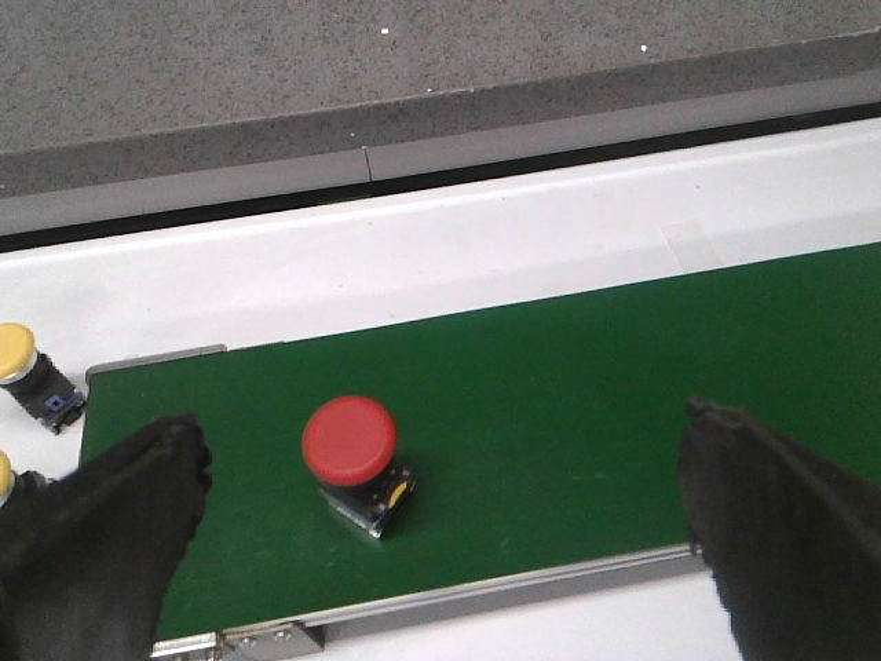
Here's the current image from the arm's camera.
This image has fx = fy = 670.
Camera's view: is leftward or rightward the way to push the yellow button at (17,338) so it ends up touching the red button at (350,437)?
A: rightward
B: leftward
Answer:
A
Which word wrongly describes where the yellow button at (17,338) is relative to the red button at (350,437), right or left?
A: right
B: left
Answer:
A
